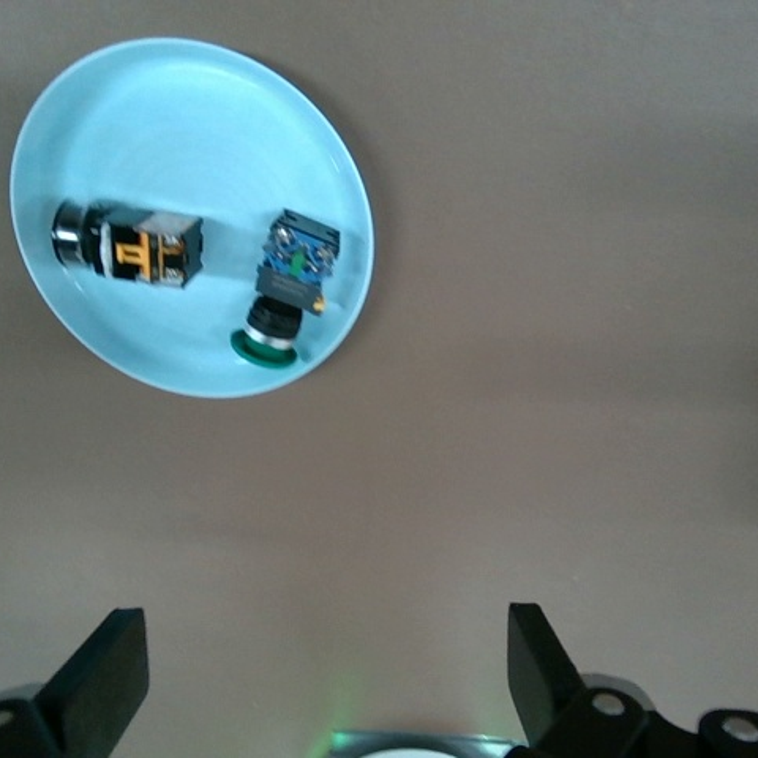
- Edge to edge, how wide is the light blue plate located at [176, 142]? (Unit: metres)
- About 0.185m
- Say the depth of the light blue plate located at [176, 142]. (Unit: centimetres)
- About 30.6cm
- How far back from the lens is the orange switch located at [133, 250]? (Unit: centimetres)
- About 29.8cm
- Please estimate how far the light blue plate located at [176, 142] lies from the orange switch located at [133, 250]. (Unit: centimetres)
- About 5.9cm
